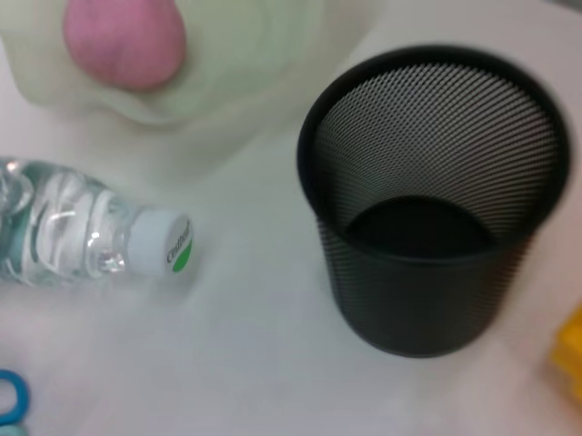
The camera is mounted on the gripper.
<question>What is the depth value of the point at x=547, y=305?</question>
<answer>approx. 0.250 m</answer>
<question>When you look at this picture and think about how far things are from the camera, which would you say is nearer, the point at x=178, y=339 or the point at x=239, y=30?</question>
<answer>the point at x=178, y=339</answer>
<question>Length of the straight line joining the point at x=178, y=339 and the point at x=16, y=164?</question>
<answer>approx. 0.113 m</answer>
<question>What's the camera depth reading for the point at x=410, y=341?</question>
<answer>approx. 0.229 m</answer>
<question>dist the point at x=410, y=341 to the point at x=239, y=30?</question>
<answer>approx. 0.224 m</answer>
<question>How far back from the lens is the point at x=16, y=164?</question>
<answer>approx. 0.265 m</answer>
